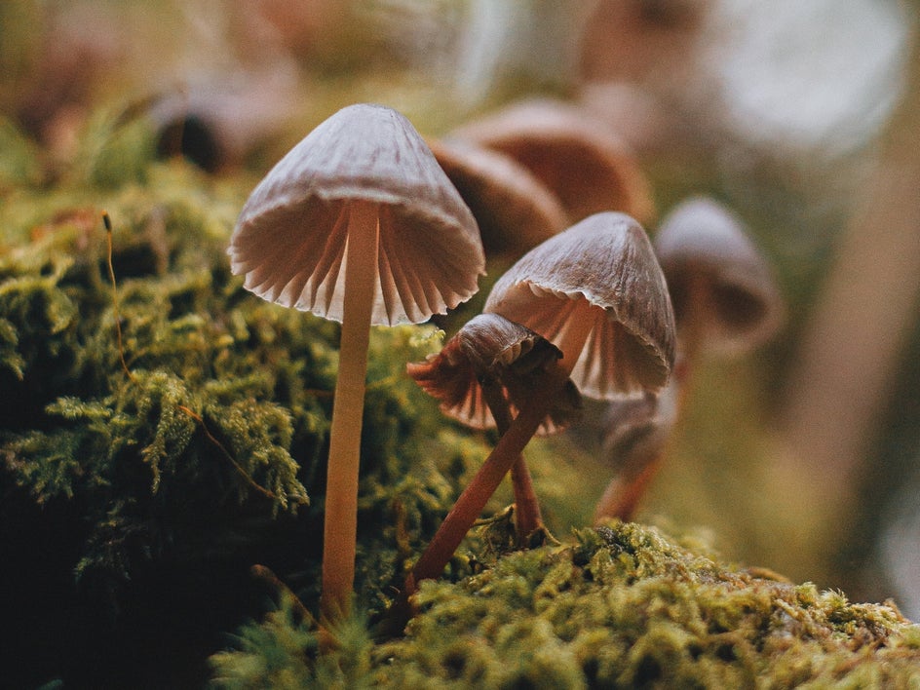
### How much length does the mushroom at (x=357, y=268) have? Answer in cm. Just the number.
4

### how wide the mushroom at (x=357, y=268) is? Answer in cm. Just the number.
2

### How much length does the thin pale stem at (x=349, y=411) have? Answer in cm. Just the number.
3

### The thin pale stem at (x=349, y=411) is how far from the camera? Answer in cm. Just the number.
6

